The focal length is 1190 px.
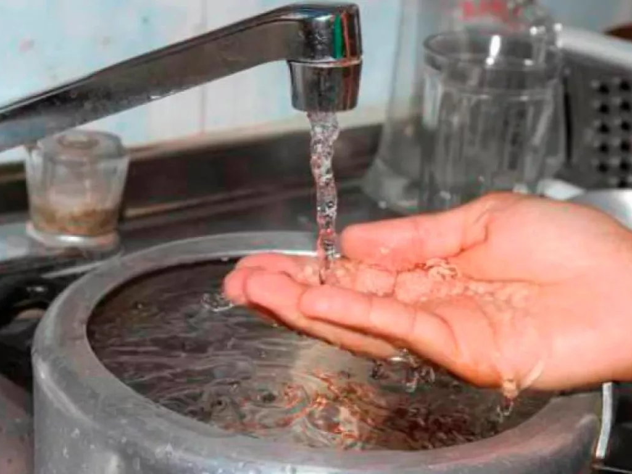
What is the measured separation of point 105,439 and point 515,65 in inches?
20.4

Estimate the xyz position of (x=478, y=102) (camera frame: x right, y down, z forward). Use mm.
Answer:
(112, -93, 823)

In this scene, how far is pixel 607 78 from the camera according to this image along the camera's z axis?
86cm

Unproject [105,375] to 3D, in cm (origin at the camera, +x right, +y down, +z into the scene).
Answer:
(-8, 5, 45)

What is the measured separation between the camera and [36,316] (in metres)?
0.66

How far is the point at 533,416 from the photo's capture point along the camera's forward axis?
0.45 m

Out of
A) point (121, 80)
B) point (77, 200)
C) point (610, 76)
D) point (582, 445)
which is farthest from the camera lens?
point (610, 76)

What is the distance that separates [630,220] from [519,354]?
0.30 meters

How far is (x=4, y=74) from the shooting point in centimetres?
70

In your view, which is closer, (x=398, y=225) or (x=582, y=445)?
(x=582, y=445)

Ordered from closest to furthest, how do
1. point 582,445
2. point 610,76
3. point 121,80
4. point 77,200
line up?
point 582,445 → point 121,80 → point 77,200 → point 610,76

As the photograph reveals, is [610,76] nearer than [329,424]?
No

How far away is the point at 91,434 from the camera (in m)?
0.42

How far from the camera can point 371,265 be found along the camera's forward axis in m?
0.55

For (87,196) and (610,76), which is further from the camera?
(610,76)

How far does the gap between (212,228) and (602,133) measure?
0.30m

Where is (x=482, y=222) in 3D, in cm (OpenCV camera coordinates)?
(8, -1, 57)

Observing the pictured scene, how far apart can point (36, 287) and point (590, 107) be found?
17.4 inches

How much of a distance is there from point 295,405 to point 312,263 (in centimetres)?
10

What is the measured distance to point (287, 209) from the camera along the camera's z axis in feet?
2.72

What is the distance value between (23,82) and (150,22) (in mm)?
90

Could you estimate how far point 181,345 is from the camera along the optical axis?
0.51 meters

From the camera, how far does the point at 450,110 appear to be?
2.71 feet
